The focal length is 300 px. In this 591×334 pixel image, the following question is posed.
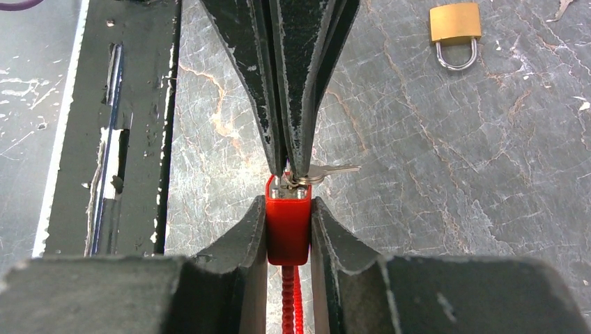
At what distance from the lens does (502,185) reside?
212 mm

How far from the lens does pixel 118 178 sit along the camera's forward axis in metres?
0.281

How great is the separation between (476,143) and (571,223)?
0.077 m

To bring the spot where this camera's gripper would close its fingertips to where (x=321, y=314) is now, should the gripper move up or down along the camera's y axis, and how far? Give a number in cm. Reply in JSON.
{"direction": "down", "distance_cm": 2.7}

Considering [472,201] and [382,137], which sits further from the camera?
[382,137]

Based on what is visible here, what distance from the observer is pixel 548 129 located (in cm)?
21.6

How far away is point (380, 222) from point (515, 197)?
9.4 centimetres

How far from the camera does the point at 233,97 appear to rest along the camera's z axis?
278mm

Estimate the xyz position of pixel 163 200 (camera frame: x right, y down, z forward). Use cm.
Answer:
(-11.6, 2.9, 26.6)

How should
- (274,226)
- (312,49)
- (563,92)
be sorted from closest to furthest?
(312,49), (274,226), (563,92)

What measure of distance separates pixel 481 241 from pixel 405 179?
6.5 centimetres

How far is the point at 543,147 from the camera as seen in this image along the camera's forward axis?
21.3cm

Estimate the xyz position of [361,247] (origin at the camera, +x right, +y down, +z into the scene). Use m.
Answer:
(0.019, 0.022, 0.085)

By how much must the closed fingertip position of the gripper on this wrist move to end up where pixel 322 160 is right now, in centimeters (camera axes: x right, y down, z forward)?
(2.5, -2.3, 9.6)

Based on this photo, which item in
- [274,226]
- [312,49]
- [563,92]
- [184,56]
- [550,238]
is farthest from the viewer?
[184,56]

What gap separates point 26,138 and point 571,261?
1.590 ft

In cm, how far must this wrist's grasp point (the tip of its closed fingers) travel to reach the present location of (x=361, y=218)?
9.5

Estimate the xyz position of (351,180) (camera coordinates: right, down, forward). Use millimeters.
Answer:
(45, 10, 235)

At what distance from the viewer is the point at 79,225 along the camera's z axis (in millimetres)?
273

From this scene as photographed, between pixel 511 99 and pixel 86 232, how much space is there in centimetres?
37.1

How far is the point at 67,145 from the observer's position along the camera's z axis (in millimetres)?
300

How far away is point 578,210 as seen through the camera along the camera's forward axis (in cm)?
19.9

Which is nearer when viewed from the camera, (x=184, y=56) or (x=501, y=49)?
(x=501, y=49)

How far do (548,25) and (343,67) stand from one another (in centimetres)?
16.1

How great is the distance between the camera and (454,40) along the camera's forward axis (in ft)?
0.784

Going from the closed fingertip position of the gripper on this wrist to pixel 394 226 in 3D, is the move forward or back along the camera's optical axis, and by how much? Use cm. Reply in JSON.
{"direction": "forward", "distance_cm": 7.1}

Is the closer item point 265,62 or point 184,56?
point 265,62
